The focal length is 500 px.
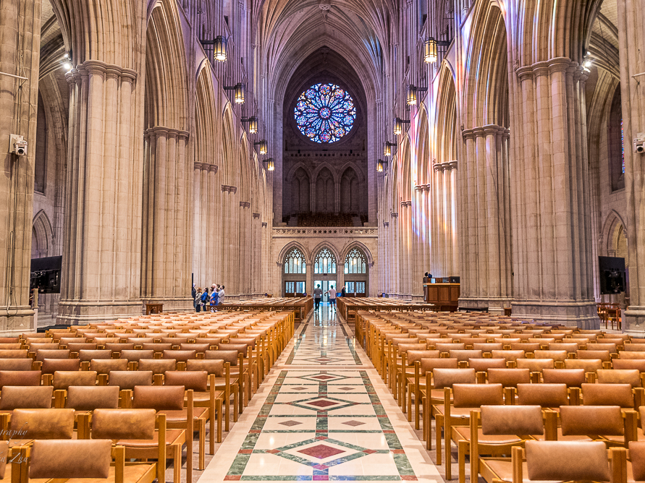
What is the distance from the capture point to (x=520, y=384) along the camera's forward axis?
13.2 ft

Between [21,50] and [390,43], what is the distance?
32.1 metres

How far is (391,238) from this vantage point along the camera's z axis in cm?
3719

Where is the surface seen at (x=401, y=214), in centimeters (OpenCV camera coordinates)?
(519, -178, 3319)

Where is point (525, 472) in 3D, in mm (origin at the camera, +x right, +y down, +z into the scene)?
(1216, 1388, 3030)

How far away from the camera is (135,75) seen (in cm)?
1322

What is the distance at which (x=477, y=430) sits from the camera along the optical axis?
11.0 feet

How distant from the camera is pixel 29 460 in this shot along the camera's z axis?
2.66 m

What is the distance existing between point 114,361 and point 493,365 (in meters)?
3.72

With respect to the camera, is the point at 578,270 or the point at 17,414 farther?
the point at 578,270

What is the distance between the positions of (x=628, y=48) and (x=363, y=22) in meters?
36.8

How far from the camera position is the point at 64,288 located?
40.0 feet

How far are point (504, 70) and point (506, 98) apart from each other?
3.28 feet

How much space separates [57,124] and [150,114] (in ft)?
47.4

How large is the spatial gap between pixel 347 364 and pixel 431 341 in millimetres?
3721

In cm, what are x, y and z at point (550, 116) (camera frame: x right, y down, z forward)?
(554, -303, 1227)

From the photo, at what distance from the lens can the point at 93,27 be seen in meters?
12.7

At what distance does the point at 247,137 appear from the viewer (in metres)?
32.7

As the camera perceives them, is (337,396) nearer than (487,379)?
No

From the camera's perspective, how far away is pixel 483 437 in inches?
139

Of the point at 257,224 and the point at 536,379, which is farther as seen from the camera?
the point at 257,224

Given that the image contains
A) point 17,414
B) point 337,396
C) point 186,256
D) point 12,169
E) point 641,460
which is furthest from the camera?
point 186,256

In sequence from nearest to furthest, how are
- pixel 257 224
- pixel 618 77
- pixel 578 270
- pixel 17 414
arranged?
pixel 17 414 → pixel 578 270 → pixel 618 77 → pixel 257 224
